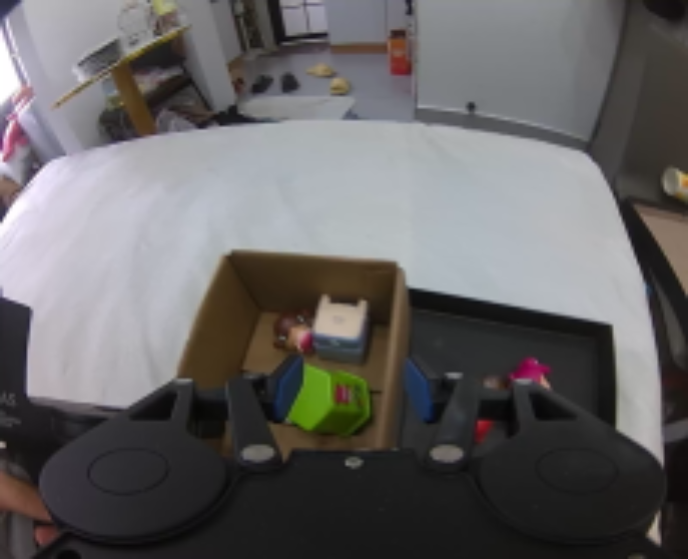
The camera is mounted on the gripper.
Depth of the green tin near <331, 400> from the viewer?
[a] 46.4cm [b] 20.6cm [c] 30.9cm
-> b
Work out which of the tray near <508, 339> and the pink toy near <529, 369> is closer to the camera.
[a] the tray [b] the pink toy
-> b
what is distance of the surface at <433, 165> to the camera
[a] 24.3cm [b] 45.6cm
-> b
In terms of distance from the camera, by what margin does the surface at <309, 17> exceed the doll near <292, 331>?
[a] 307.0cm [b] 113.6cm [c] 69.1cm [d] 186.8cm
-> d
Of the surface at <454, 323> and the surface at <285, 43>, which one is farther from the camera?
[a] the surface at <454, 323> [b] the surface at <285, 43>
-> b
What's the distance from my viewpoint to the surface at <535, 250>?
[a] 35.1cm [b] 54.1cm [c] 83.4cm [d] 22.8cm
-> a
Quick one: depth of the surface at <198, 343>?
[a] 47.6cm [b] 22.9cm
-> b
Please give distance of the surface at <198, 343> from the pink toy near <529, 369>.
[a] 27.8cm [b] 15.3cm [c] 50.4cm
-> a
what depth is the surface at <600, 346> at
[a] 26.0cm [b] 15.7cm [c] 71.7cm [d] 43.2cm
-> a
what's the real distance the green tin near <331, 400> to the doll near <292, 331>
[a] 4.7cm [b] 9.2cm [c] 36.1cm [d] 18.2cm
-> b
